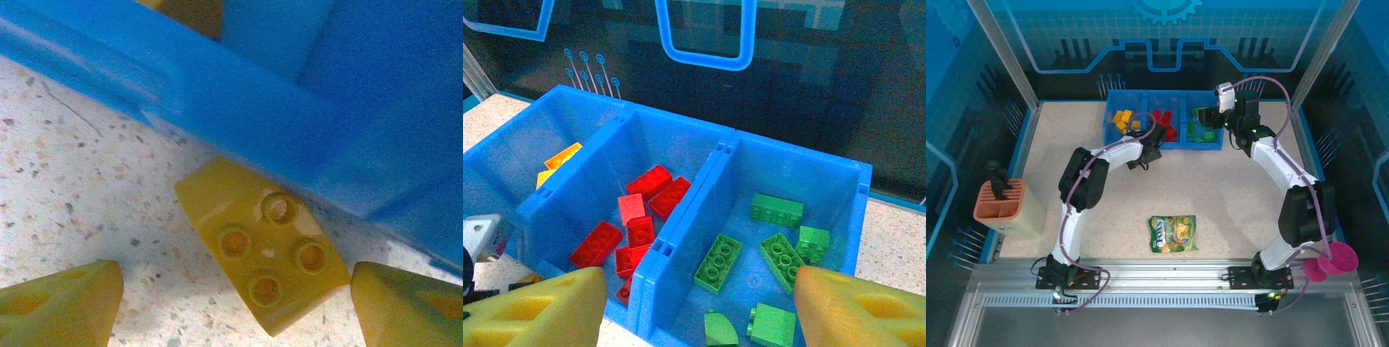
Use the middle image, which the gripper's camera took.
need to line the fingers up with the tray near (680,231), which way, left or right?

left

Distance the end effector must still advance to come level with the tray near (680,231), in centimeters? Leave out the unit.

14

